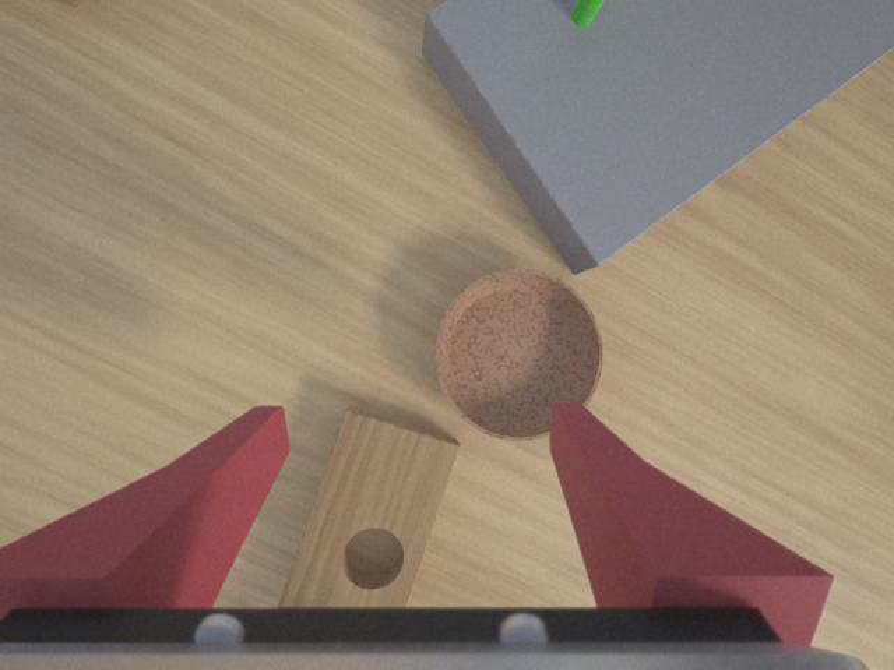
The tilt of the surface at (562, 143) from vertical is 90°.
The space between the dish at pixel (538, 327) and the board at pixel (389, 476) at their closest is 0.3 inches.
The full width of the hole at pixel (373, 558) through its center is 0.7 inches.
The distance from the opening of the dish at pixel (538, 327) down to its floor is 0.4 inches.
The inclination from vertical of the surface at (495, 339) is 90°.
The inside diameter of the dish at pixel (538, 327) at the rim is 2.0 inches.
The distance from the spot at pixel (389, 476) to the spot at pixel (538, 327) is 2.7 inches.
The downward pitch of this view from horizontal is 83°.
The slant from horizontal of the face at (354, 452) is 0°.
